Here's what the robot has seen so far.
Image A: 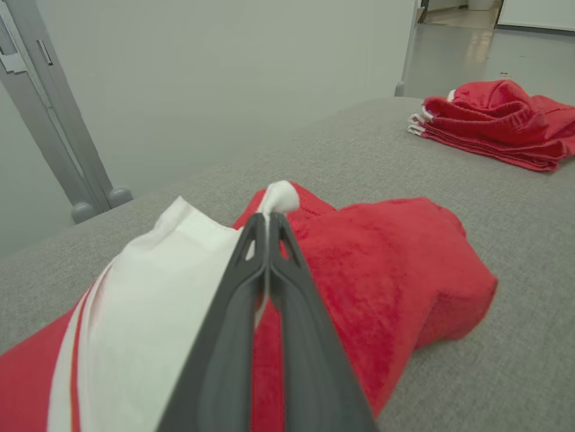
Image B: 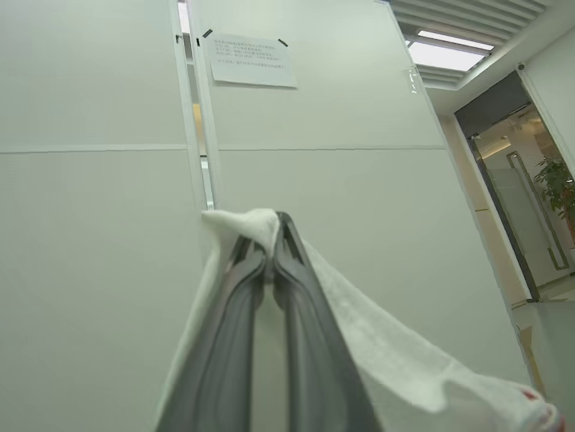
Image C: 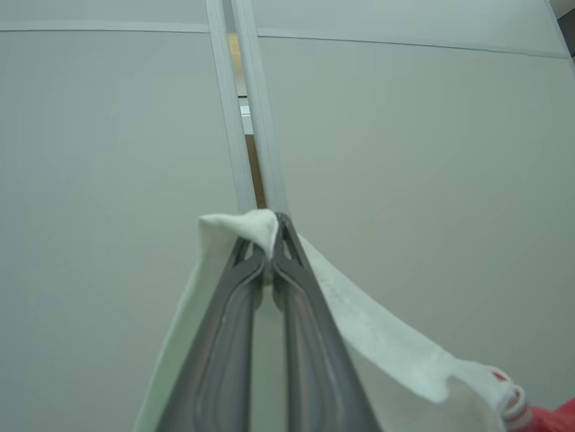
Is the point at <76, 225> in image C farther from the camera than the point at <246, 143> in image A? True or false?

false

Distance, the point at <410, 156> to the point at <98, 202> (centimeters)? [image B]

approximately 101.1 centimeters

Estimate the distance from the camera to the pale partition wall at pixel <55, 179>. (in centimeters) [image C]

approximately 33.4 centimeters

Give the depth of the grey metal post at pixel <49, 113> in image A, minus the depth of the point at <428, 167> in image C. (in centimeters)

-12.2 centimeters

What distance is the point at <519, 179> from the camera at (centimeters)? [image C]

approximately 60.9 centimeters

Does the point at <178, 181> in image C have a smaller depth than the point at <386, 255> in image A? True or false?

false

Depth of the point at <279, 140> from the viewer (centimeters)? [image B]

approximately 89.1 centimeters

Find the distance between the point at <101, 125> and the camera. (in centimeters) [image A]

approximately 46.5 centimeters

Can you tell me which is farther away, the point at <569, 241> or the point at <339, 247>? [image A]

the point at <569, 241>

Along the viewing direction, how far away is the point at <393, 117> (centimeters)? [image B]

approximately 111.9 centimeters

